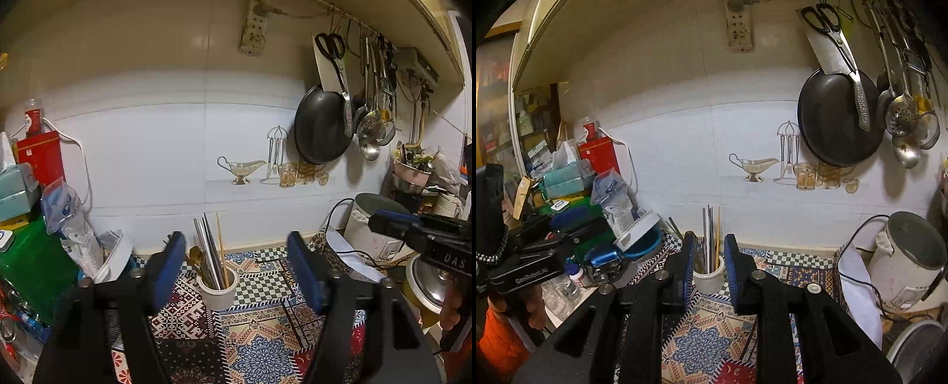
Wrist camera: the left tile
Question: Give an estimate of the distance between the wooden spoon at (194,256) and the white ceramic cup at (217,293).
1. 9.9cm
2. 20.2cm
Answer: 1

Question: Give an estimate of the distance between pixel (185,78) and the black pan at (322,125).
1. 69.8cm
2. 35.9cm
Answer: 2

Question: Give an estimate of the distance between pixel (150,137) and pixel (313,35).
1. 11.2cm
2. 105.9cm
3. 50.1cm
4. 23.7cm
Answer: 3

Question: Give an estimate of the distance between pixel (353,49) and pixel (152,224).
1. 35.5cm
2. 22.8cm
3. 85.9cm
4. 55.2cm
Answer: 3

